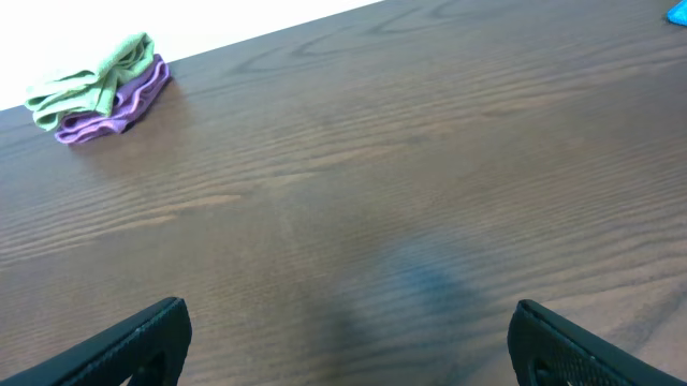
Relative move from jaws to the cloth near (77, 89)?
Left by 29.1cm; up by 0.9cm; forward by 31.4cm.
